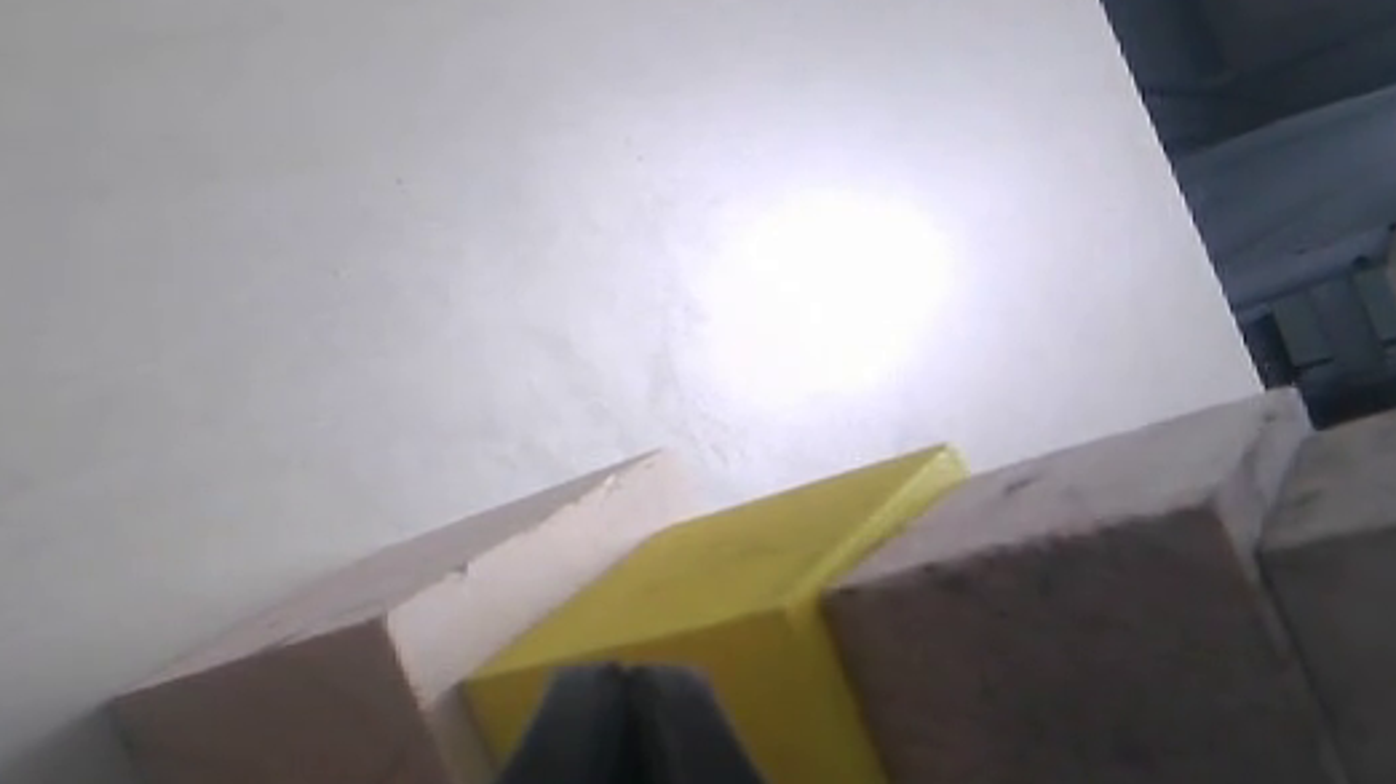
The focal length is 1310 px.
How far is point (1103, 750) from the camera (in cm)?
15.0
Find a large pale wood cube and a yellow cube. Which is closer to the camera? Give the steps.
Large pale wood cube: pixel (1089, 702), depth ≈ 14.9 cm
Yellow cube: pixel (720, 592), depth ≈ 18.1 cm
Compare the depths: 14.9 < 18.1
Closer to the camera: large pale wood cube
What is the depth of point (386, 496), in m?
0.30
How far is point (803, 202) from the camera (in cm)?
48.8
